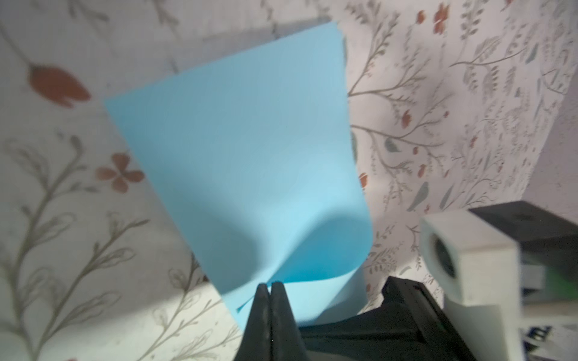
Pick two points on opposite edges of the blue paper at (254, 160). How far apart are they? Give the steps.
Real size ~ 14.4 cm
Edges: (220, 60), (309, 322)
Size in pixels = sqrt((309 - 220)**2 + (322 - 60)**2) = 277 px
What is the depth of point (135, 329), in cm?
8.4
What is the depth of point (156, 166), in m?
0.071
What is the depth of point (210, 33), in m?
0.069
